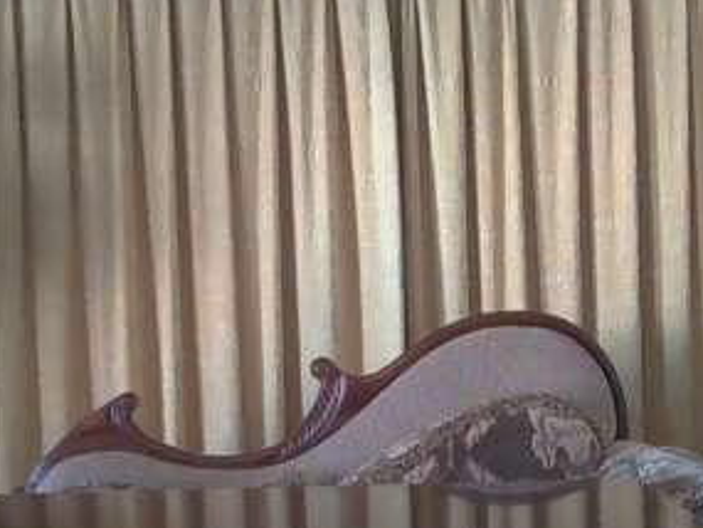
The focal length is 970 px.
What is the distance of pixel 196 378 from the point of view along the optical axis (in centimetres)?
322.3

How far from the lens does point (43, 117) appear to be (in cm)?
328.1

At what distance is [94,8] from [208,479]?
5.519 ft

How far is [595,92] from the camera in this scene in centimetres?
329.6

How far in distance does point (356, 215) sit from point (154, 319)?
30.15 inches

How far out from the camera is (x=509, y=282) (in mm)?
3244

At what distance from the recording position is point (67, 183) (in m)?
3.267

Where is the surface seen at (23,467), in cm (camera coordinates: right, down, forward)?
(-113.0, 69.9, 321.3)

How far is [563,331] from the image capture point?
264.9 centimetres

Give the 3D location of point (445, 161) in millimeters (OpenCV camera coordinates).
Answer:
(303, -329, 3258)

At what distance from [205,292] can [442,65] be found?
107.5 centimetres

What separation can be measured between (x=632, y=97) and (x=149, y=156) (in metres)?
1.601

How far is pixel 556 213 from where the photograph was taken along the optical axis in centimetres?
326.1

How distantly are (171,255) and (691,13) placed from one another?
188.1 centimetres

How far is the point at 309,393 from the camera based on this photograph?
125.83 inches

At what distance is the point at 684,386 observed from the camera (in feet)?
10.532

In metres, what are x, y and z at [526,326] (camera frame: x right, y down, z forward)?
(0.470, 0.174, 2.642)

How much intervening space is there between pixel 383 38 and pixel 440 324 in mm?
950
